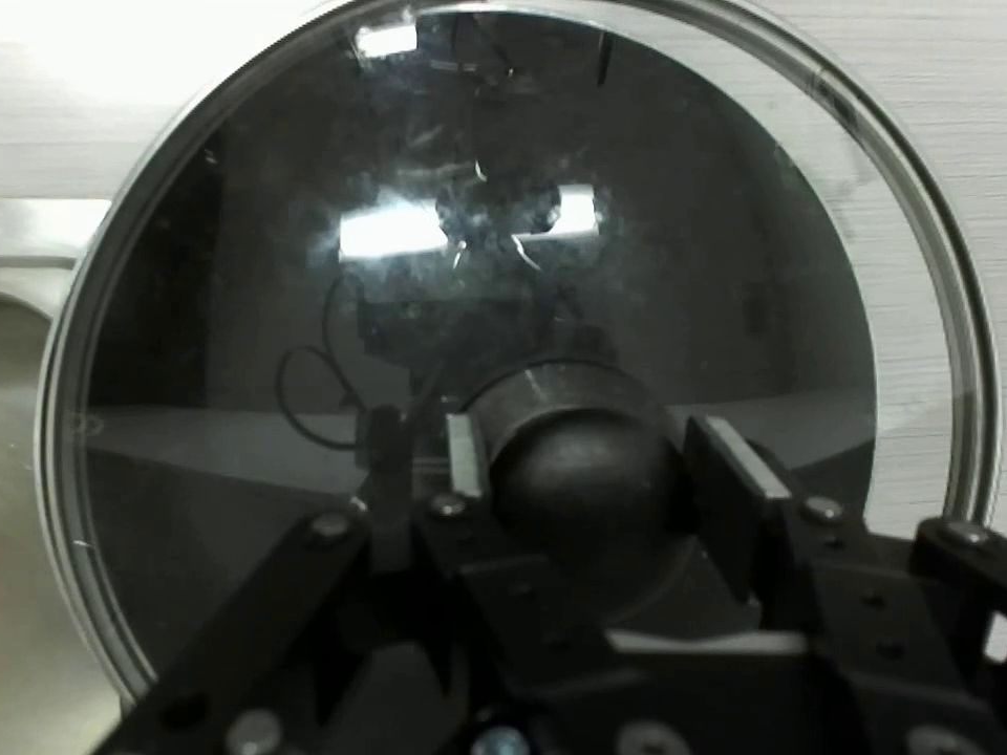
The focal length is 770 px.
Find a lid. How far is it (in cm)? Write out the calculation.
Pixel: (474, 190)
Edge pixels: (46, 390), (941, 203)
Size in pixels = sqrt((941 - 46)^2 + (390 - 203)^2) = 914 px
Physical size ≈ 24.1 cm
Depth = focal length * physical size / size in pixels = 770 * 24.1 / 914 = 20.3 cm
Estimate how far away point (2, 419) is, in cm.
46.3
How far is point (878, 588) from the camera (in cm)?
9.9
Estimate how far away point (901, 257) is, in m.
0.21
